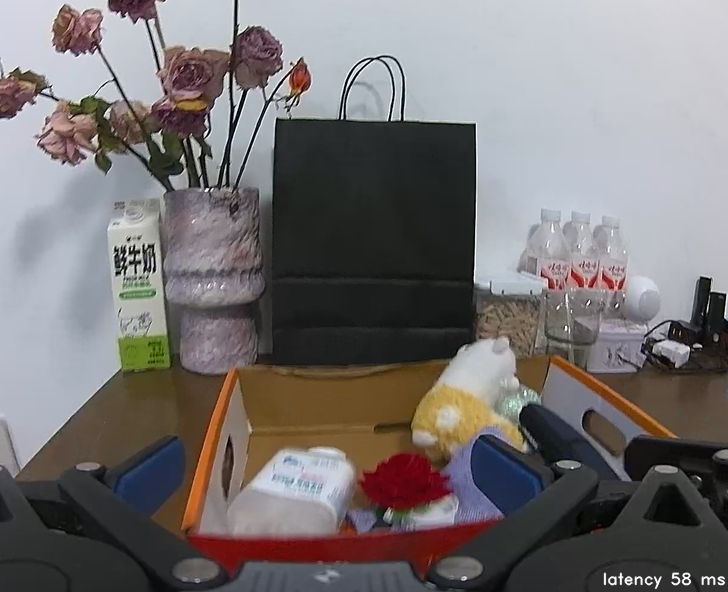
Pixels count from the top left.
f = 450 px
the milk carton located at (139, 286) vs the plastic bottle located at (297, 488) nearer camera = plastic bottle
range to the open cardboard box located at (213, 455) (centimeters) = 25.7
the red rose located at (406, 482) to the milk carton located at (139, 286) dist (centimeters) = 44.2
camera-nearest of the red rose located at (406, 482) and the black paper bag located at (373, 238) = red rose
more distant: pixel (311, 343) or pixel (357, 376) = pixel (311, 343)
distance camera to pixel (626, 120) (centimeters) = 65.5
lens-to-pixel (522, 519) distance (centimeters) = 7.2
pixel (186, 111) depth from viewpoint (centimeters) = 40.6
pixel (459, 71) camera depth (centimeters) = 61.9
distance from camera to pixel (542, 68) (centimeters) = 62.7
